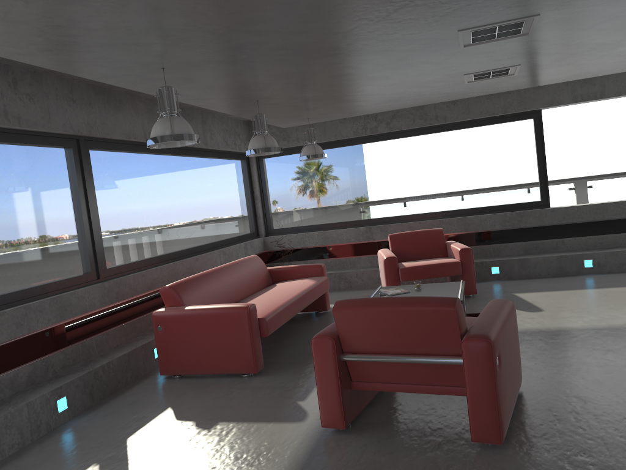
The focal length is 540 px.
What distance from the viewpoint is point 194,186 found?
7.72 m

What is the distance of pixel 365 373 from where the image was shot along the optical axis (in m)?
3.58

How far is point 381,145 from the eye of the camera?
8.99m

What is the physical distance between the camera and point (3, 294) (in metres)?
4.44

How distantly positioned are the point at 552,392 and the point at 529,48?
9.68 feet

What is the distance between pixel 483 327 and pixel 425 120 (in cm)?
588

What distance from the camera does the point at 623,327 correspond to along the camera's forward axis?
5112mm

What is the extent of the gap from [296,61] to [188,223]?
3.75m

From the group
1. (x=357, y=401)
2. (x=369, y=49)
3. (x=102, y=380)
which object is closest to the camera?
(x=357, y=401)

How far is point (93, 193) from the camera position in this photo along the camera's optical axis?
5.60 metres

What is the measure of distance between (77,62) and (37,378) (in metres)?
2.65

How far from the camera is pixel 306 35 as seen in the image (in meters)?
3.63

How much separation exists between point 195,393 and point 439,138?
5825mm

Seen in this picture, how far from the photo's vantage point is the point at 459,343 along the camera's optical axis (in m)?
3.20

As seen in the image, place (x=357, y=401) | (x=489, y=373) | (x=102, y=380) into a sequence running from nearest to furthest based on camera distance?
(x=489, y=373)
(x=357, y=401)
(x=102, y=380)

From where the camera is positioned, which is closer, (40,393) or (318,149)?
(40,393)

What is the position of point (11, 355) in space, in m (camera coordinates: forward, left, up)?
(4.35, 2.42, -0.96)

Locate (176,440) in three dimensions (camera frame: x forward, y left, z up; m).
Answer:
(3.78, 0.95, -1.44)

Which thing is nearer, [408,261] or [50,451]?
[50,451]

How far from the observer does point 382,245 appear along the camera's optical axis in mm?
8955

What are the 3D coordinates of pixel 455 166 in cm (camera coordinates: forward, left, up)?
(868, -228, 110)

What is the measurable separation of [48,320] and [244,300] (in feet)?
6.87

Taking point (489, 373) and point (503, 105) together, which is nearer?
point (489, 373)
